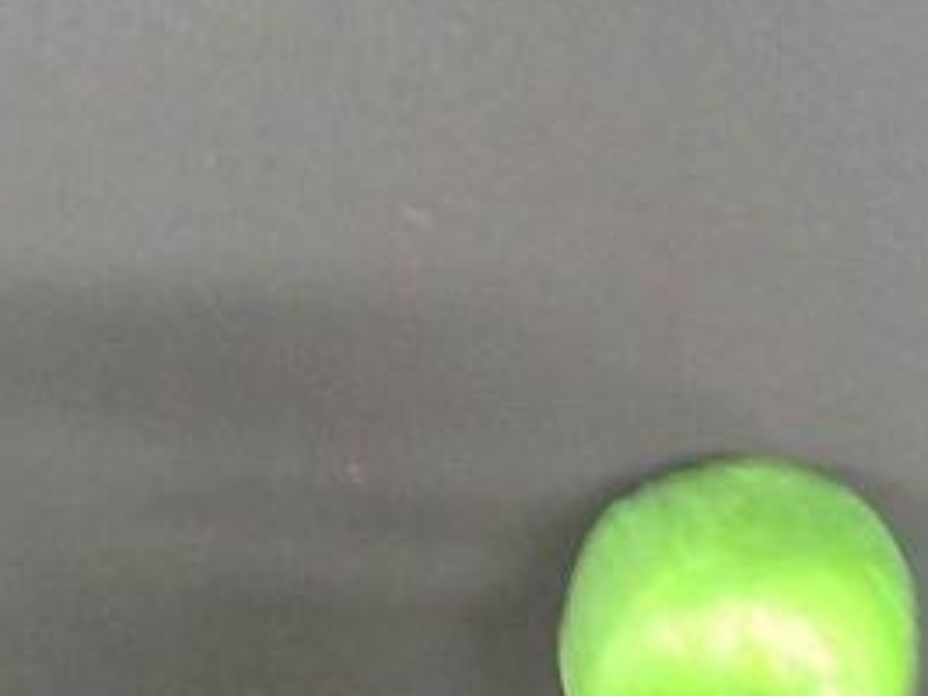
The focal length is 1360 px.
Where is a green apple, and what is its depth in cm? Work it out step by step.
Position in the image: (740, 652)
Edge pixels: (558, 655), (919, 655)
Span in pixels = 919 - 558 = 361 px
Real span ≈ 7.0 cm
Depth = focal length · real span / span in pixels = 1360 · 7.0 / 361 = 26.4 cm
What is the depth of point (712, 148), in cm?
29.3
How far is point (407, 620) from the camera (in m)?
0.33
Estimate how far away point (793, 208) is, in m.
0.29
